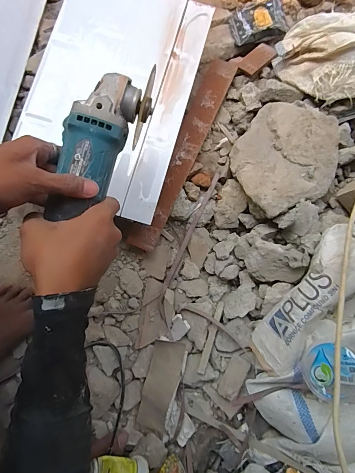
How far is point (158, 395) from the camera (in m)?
0.540
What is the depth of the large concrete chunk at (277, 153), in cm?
54.6
